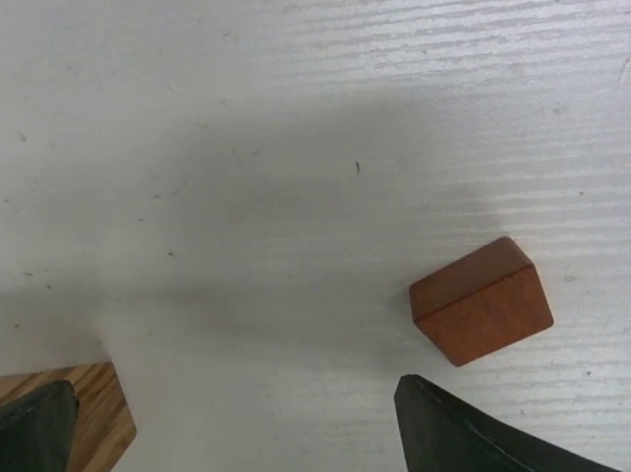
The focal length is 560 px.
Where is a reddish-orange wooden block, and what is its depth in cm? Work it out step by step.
Position in the image: (483, 301)
Endpoints: (423, 333), (538, 275)
Size in the image = sqrt((538 - 423)**2 + (333 - 275)**2) = 129 px
True size ~ 2.9 cm
Distance = focal length * true size / size in the image = 560 * 2.9 / 129 = 12.6 cm
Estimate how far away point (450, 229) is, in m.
0.149
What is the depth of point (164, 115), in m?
0.154
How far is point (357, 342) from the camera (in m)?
0.166
